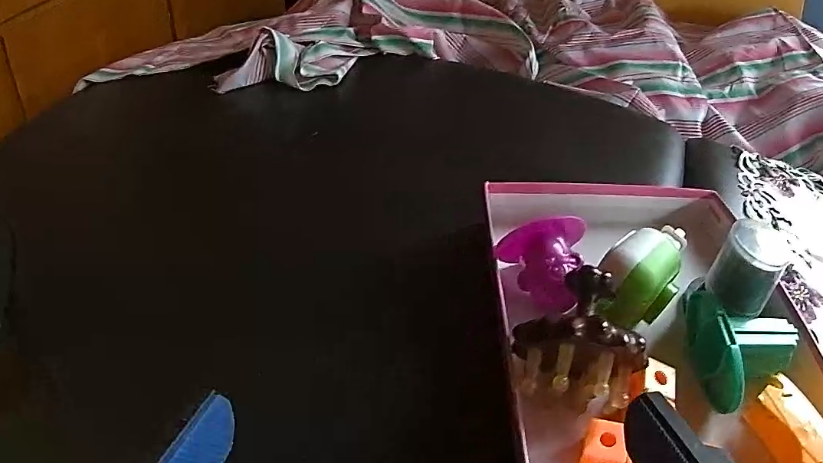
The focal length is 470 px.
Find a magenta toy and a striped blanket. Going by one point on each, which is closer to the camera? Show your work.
Magenta toy: at (539, 245), depth ~ 26.2 cm
Striped blanket: at (761, 83), depth ~ 60.3 cm
Comparison: 26.2 < 60.3
Answer: magenta toy
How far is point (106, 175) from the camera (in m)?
0.402
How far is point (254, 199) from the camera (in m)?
0.366
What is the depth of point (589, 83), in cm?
62.6
